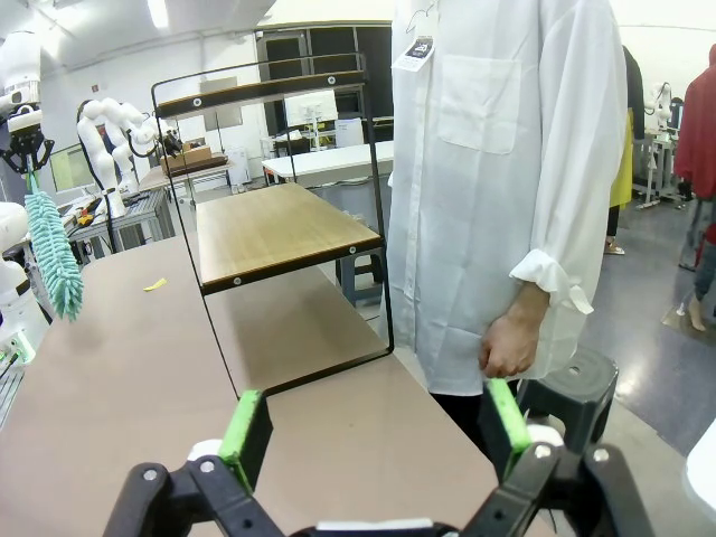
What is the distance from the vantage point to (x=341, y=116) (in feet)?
18.694

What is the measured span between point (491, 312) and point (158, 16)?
5.383 meters

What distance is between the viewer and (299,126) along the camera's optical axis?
5511mm

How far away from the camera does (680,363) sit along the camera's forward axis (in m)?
1.407

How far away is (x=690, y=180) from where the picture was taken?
135.2cm

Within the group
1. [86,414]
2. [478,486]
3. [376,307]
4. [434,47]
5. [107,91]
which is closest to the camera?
[478,486]

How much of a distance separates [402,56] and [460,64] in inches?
4.90

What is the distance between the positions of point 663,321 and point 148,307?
2.262 meters

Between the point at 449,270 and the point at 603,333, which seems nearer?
the point at 449,270

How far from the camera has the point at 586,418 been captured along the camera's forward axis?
91.4 centimetres

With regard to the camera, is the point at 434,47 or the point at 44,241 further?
the point at 44,241

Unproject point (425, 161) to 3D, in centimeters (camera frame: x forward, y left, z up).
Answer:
(59.4, -10.4, 18.0)

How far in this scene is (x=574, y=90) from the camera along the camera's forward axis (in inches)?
15.52

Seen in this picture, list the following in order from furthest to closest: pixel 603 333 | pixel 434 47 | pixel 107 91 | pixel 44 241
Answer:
pixel 107 91 → pixel 603 333 → pixel 44 241 → pixel 434 47

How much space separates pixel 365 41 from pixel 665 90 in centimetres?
485.2

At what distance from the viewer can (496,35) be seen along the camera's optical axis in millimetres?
435

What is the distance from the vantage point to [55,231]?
0.573 metres

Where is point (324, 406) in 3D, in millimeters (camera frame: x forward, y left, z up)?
(443, 38, -146)

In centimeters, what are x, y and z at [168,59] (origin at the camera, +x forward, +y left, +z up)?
(483.2, 278.2, 321.3)

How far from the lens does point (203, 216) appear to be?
0.630m

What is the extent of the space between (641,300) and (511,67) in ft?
6.814

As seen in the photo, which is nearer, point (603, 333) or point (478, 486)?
point (478, 486)

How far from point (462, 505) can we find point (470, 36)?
0.554 meters
